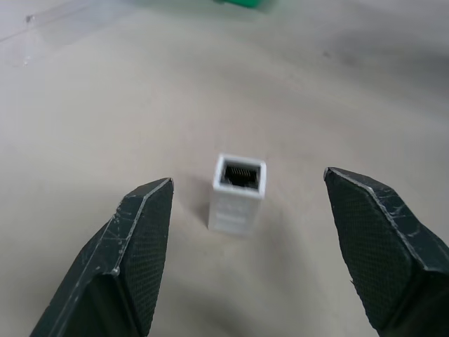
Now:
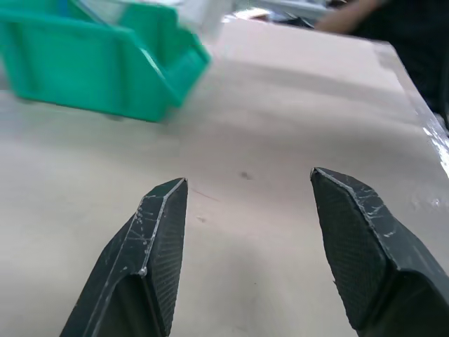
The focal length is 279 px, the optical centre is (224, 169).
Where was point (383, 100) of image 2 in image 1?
out of view
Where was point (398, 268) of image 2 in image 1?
on the gripper
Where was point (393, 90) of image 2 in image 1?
out of view
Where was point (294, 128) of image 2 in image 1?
[374, 26]
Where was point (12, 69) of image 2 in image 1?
out of view
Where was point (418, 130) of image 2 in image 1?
out of view
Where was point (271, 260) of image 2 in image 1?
[341, 103]
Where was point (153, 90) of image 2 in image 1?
out of view
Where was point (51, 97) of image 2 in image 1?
out of view
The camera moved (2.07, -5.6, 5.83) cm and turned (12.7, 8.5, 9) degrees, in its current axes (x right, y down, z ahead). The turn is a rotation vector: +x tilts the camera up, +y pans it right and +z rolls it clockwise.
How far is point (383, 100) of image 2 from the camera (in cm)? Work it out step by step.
Same point in image 1: out of view, so can't triangulate
Depth by eye: about 33.5 cm
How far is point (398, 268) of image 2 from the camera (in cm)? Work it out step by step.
Same point in image 1: it moves with the camera, so can't triangulate
Depth by eye: about 5.6 cm
